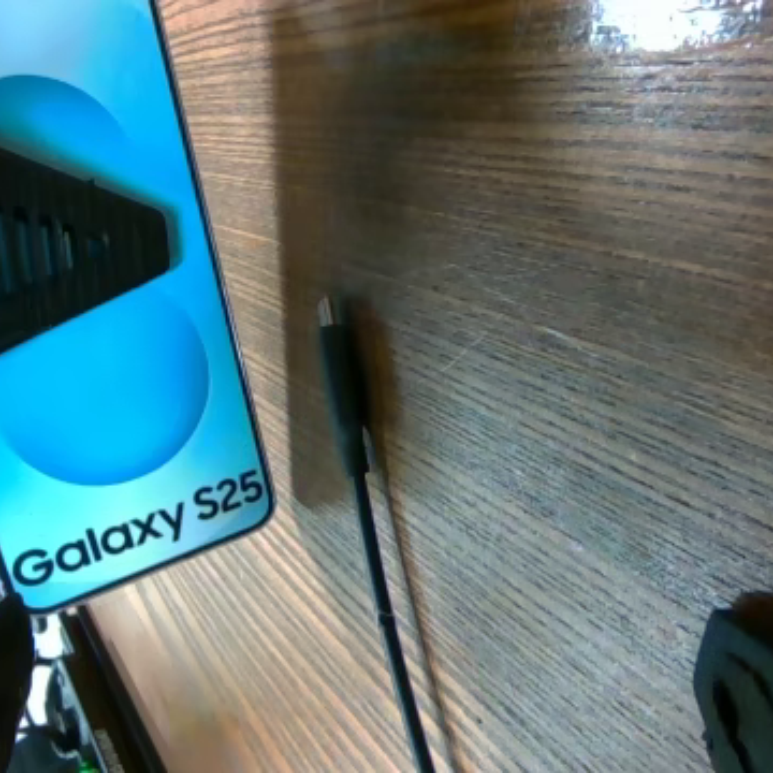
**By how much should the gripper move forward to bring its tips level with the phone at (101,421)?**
6.5 centimetres.

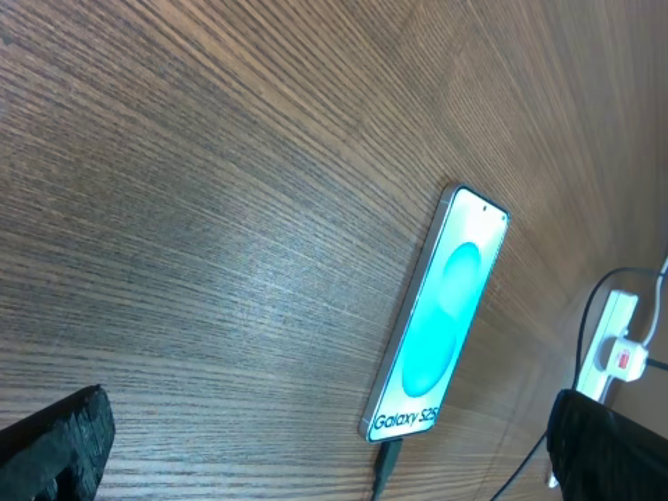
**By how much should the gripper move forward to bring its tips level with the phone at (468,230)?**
15.7 centimetres.

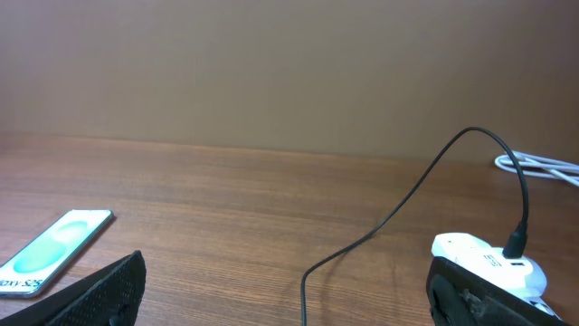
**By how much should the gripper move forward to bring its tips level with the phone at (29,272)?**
16.6 centimetres.

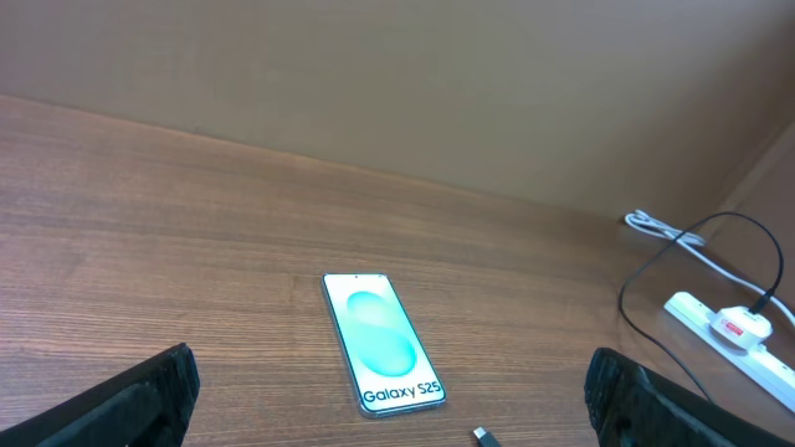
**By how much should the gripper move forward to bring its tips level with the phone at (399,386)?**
14.6 centimetres.

